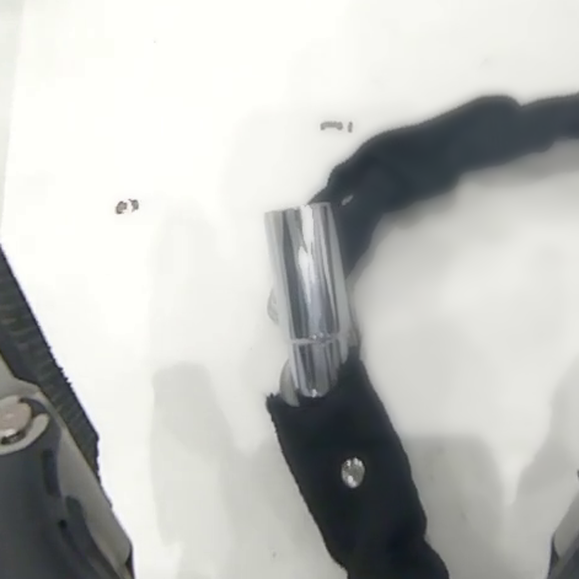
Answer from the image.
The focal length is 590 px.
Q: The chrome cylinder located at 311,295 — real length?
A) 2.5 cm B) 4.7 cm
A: B) 4.7 cm
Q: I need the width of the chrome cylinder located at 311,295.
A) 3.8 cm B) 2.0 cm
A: B) 2.0 cm
